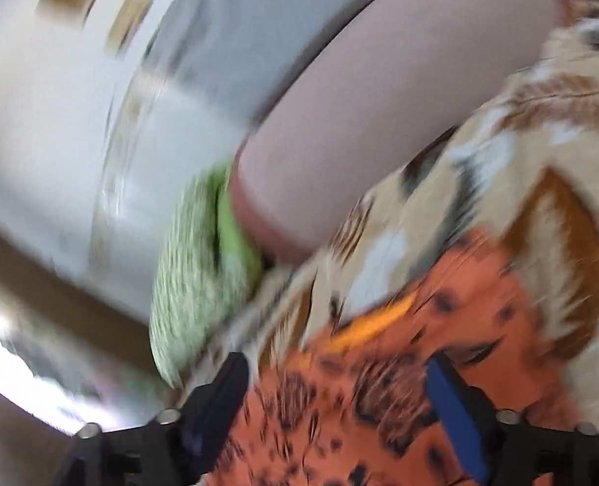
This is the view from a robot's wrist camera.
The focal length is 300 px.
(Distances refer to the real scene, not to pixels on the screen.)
(1) What's the as-the-crow-flies distance from the point at 528,194 to the point at 339,313?
Solution: roughly 26.8 cm
(2) What's the as-the-crow-flies distance from the point at 567,207 to the point at 500,231?
Solution: roughly 6.8 cm
(3) What's the as-the-crow-flies distance from the point at 162,405 to the point at 569,213?
Solution: roughly 130.4 cm
